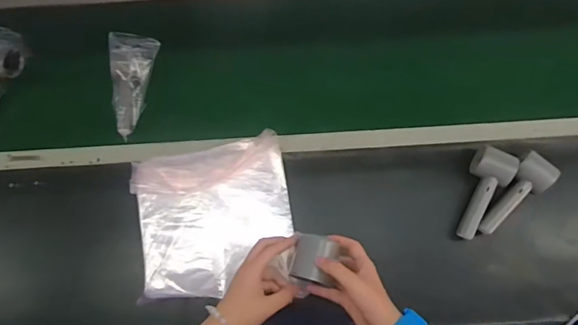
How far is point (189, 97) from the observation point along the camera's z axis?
3.043 ft

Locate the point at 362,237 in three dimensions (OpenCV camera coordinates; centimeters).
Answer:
(12.7, 13.0, 78.4)

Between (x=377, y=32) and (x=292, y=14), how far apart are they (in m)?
0.189

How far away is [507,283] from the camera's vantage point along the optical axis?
0.742 metres

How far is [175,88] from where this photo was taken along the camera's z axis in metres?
0.906

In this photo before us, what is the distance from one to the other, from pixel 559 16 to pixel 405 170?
0.409m

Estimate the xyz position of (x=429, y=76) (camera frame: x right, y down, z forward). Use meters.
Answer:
(0.303, -0.187, 0.974)

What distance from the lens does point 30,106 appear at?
0.825 meters

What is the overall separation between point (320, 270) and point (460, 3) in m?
0.654

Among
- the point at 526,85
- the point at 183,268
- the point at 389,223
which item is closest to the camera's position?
the point at 183,268

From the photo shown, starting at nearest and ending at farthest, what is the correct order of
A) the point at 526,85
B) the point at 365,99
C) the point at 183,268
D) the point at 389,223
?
1. the point at 183,268
2. the point at 389,223
3. the point at 526,85
4. the point at 365,99

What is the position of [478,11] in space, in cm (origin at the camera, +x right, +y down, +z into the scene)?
(38.1, -30.5, 90.7)

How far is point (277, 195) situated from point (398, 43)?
457mm

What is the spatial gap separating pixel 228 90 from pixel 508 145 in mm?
553

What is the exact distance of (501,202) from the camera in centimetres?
74.7

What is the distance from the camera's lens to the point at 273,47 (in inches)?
37.78

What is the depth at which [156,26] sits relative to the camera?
83.7cm

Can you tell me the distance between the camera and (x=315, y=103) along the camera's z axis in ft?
3.327

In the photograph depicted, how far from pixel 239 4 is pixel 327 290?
60.0 centimetres

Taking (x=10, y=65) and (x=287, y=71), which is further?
(x=287, y=71)

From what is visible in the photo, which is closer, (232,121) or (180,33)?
(180,33)

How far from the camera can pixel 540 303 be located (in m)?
0.750
